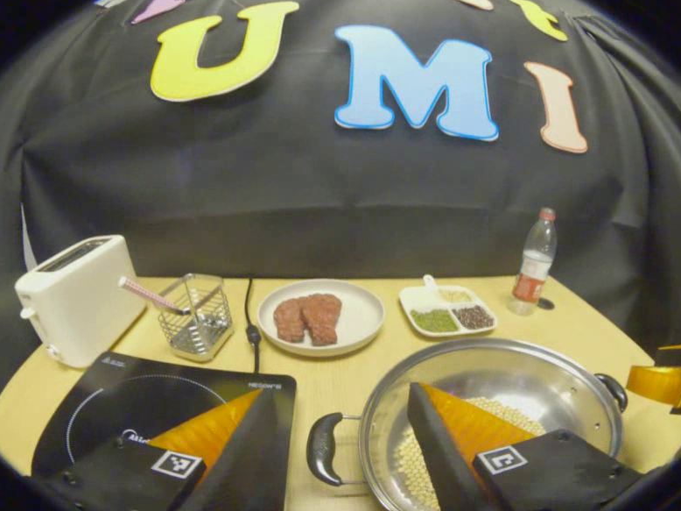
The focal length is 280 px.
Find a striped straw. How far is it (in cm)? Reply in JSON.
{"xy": [126, 281], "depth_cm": 29.7}
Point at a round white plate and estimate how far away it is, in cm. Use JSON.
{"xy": [363, 310], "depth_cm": 50.6}
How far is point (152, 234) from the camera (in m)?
0.551
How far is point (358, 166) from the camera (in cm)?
51.9
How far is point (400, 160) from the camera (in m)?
0.516
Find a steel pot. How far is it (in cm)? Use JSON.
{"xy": [542, 395], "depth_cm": 23.4}
